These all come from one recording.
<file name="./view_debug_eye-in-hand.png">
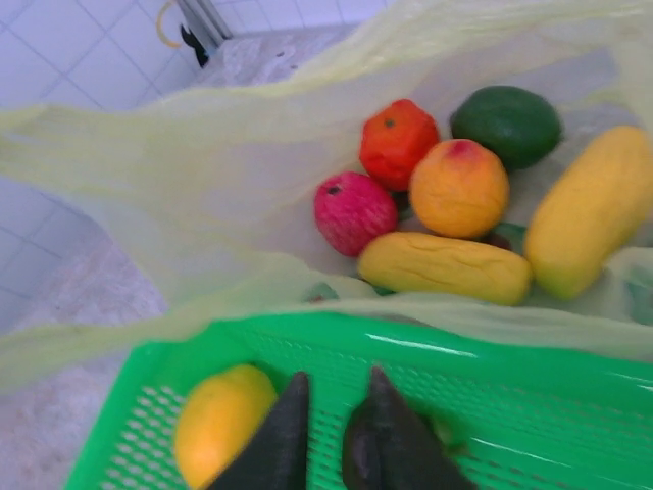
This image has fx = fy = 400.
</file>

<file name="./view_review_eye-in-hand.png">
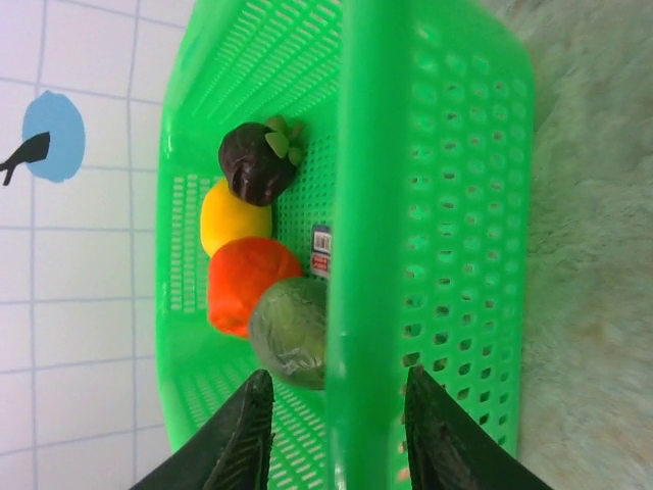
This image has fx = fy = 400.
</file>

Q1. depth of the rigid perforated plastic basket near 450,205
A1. About 0.110 m.

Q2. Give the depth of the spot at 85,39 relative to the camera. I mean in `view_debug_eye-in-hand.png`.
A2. About 0.564 m.

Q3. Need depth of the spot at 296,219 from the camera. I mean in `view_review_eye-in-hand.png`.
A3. About 0.320 m.

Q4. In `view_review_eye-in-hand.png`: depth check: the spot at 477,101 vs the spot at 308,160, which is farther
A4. The spot at 308,160.

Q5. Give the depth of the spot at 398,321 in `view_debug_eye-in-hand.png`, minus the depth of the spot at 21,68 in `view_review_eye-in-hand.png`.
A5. -0.158 m.

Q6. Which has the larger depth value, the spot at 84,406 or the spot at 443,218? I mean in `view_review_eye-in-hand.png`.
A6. The spot at 84,406.

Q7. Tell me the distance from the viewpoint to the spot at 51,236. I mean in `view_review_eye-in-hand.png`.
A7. About 0.381 m.

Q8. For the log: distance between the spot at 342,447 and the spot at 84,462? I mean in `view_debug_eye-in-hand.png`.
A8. About 0.159 m.

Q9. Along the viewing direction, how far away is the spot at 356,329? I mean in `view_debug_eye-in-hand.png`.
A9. About 0.209 m.

